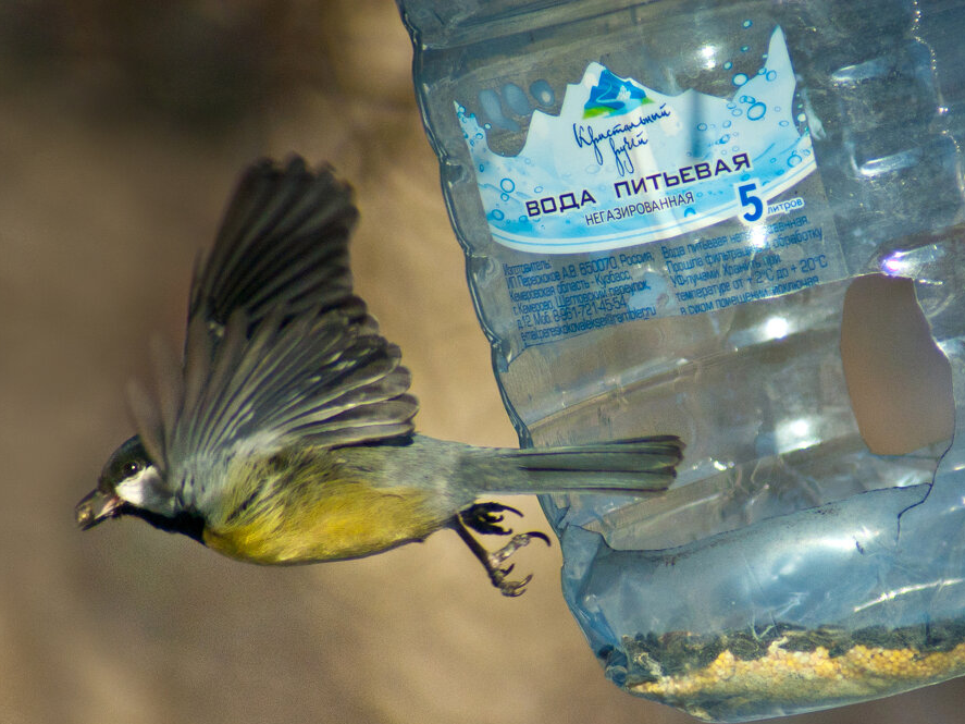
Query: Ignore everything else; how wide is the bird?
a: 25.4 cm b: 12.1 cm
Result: b
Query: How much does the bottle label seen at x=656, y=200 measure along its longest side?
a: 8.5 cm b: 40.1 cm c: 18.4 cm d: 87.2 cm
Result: a
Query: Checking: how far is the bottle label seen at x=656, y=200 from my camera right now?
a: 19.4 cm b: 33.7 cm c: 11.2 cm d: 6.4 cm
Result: b
